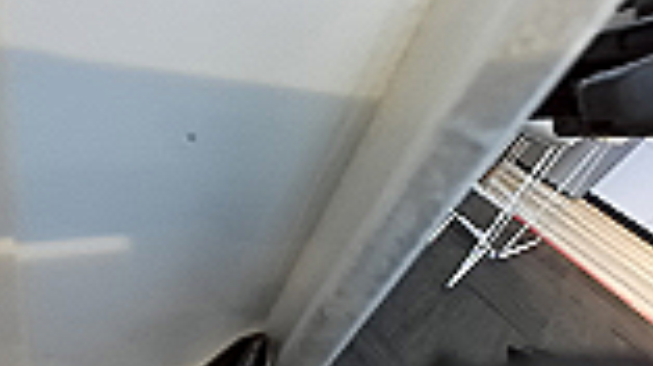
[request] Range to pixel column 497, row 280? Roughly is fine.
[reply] Roughly 1.89 metres.
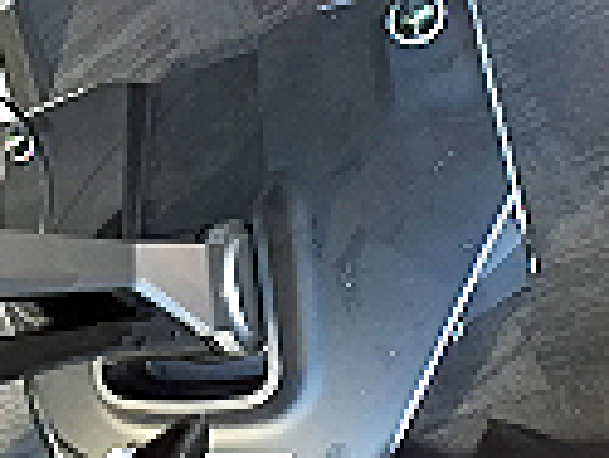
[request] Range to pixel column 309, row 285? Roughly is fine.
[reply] Roughly 0.42 metres.
